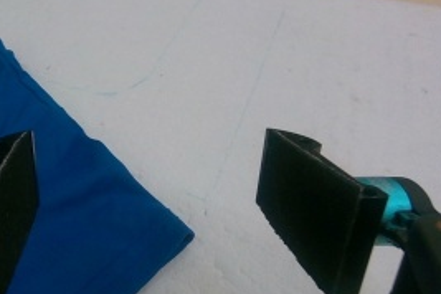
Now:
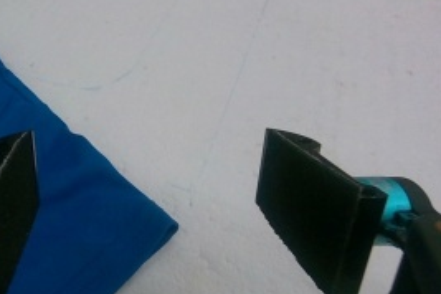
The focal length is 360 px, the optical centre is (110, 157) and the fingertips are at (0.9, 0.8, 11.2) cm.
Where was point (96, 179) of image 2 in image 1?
[112, 185]
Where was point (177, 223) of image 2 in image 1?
[193, 233]
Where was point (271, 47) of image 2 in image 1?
[287, 59]
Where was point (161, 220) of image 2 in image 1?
[177, 229]
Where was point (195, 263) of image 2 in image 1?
[210, 273]
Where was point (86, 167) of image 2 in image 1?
[102, 173]
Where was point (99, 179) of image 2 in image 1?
[116, 185]
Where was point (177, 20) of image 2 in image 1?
[193, 29]
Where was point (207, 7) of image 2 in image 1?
[223, 17]
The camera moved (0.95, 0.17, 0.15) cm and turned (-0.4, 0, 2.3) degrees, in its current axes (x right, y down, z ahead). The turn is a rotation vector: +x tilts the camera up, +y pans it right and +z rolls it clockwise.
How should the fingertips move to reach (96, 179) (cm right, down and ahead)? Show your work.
Match in image 1: (112, 185)
Lens distortion: small
With the camera's turn undone = (112, 185) rotated by (0.4, 0, -2.3) degrees = (113, 182)
Parallax in x = 113 - 96 = 17 px
Pixels from centre = 113 - 110 = 3 px
Depth = (focal length × move right - pixels from centre × move ahead) / parallax = (360 × 0.95 - 3 × 0.15) / 17 = (342 - 0.45) / 17 = 341.55 / 17 = 20.1 cm
Right of the camera = (x - centre x) × depth / focal length = (96 - 110) × 20.1 / 360 = -0.8 cm
Down from the camera = (y - centre y) × depth / focal length = (179 - 157) × 20.1 / 360 = 1.2 cm
Offset = (right, down, depth) - fingertips = (-0.8, 1.2, 20.1) - (0.9, 0.8, 11.2) = (-1.7, 0.4, 8.9) cm
Between the fingers? no
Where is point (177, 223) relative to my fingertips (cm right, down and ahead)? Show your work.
Match in image 1: (193, 233)
Lens distortion: small
With the camera's turn undone = (193, 233) rotated by (0.4, 0, -2.3) degrees = (196, 227)
Parallax in x = 196 - 177 = 19 px
Pixels from centre = 196 - 110 = 86 px
Depth = (focal length × move right - pixels from centre × move ahead) / parallax = (360 × 0.95 - 86 × 0.15) / 19 = (342 - 12.9) / 19 = 329.1 / 19 = 17.3 cm
Right of the camera = (x - centre x) × depth / focal length = (177 - 110) × 17.3 / 360 = 3.2 cm
Down from the camera = (y - centre y) × depth / focal length = (223 - 157) × 17.3 / 360 = 3.2 cm
Offset = (right, down, depth) - fingertips = (3.2, 3.2, 17.3) - (0.9, 0.8, 11.2) = (2.3, 2.4, 6.1) cm
Between the fingers? no
